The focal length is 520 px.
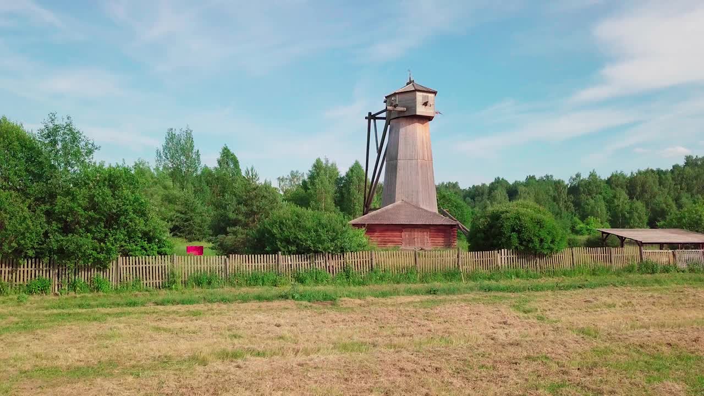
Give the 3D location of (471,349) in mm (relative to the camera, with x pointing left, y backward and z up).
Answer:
(-2146, -9312, -2730)

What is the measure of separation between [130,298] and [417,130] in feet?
84.3

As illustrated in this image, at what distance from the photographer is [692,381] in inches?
288

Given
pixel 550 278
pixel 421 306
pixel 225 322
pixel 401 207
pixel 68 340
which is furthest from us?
pixel 401 207

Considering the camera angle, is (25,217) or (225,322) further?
(25,217)

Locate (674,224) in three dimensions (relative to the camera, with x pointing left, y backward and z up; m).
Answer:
(-22.08, -35.44, -1.79)

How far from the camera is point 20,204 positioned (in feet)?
53.8

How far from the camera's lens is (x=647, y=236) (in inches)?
953

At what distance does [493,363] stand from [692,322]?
246 inches

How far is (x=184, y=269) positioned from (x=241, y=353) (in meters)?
9.13

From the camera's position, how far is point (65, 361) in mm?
8586

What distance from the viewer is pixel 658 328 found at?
11078 mm

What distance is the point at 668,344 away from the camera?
9.52 m

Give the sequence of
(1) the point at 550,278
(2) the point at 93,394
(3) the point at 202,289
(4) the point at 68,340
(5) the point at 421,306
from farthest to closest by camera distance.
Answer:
1. (1) the point at 550,278
2. (3) the point at 202,289
3. (5) the point at 421,306
4. (4) the point at 68,340
5. (2) the point at 93,394

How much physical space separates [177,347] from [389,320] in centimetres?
488

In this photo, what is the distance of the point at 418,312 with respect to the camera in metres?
13.3

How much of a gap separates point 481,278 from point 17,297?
609 inches

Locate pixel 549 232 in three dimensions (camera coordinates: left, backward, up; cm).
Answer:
(-796, -2080, -138)

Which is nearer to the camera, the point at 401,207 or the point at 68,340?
the point at 68,340

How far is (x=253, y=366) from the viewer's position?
8.23m

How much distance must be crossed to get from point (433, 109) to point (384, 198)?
24.2 feet

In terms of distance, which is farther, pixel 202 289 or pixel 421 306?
pixel 202 289

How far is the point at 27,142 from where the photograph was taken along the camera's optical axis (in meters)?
17.3
